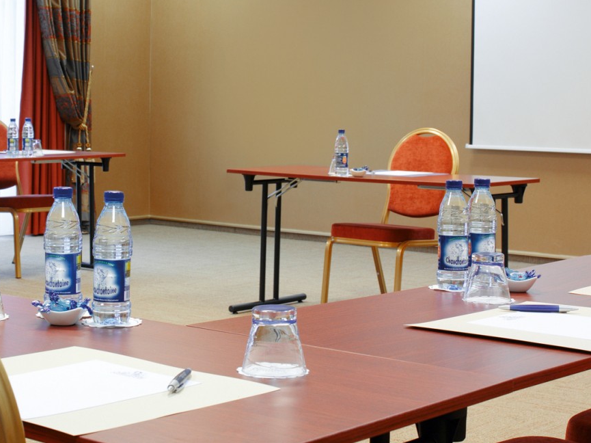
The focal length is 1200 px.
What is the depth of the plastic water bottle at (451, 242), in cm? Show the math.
Edges: (453, 178), (453, 291)
Actual size ≈ 24.8 cm
Apparent size = 291 - 178 = 113 px
Distance from the camera = focal length * actual size / apparent size = 1200 * 24.8 / 113 = 263.4 cm
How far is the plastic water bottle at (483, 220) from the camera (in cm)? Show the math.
Edges: (481, 176), (481, 253)
Actual size ≈ 17.5 cm
Apparent size = 253 - 176 = 77 px
Distance from the camera = focal length * actual size / apparent size = 1200 * 17.5 / 77 = 272.7 cm
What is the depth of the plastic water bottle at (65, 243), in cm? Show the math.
Edges: (63, 186), (63, 296)
Actual size ≈ 19.3 cm
Apparent size = 296 - 186 = 110 px
Distance from the camera = focal length * actual size / apparent size = 1200 * 19.3 / 110 = 210.5 cm
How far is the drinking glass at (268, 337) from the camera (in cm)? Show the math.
Edges: (273, 304), (273, 378)
Actual size ≈ 10.4 cm
Apparent size = 378 - 304 = 74 px
Distance from the camera = focal length * actual size / apparent size = 1200 * 10.4 / 74 = 168.6 cm
